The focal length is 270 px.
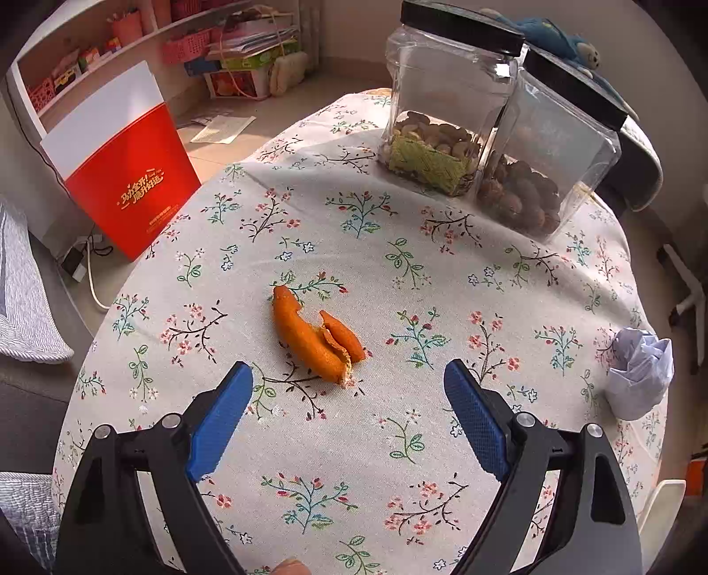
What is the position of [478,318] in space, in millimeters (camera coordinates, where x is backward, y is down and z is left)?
(-180, 18, -93)

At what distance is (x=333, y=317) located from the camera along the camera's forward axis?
0.533 feet

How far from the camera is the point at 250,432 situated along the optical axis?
14.5cm

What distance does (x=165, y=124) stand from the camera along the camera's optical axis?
0.37 meters

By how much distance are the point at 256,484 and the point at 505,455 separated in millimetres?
144

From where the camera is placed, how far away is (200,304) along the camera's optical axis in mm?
181

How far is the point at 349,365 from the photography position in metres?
0.16

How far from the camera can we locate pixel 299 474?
5.32 inches

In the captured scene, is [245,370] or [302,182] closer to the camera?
[245,370]

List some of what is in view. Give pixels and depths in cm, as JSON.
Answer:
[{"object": "orange peel", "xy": [317, 338], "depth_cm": 15.5}, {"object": "counter", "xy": [398, 274], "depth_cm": 19.2}]

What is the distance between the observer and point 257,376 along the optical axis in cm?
16.2

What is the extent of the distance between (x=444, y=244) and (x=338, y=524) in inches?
8.43

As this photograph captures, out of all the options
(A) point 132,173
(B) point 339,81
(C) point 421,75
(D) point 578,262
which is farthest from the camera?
(B) point 339,81

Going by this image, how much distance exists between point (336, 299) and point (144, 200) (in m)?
0.54

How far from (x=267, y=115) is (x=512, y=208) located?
2.875 ft

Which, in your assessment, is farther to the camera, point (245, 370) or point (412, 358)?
point (412, 358)

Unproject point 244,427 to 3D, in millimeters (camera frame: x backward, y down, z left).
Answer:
(-146, 84, 65)

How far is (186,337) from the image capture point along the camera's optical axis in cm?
16.9
